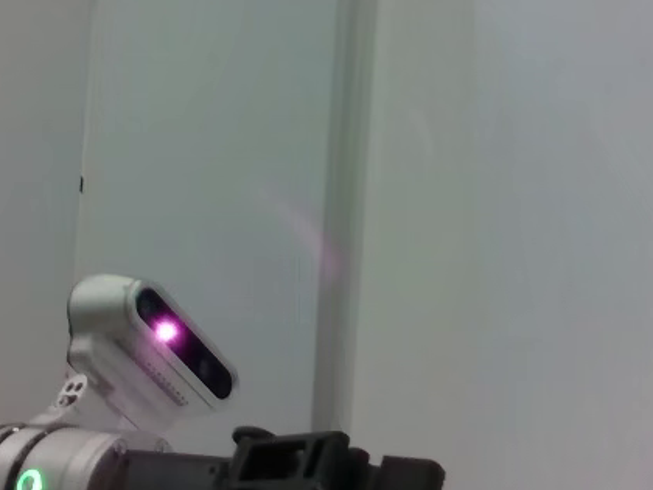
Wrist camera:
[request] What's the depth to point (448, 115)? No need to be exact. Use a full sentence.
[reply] The picture puts point (448, 115) at a depth of 3 feet.
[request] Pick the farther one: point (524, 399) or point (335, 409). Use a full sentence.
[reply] Comparing how far point (524, 399) and point (335, 409) are from the camera, the farther is point (335, 409).
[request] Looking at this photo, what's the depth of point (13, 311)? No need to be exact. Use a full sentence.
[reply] From the lens, point (13, 311) is about 4 feet away.
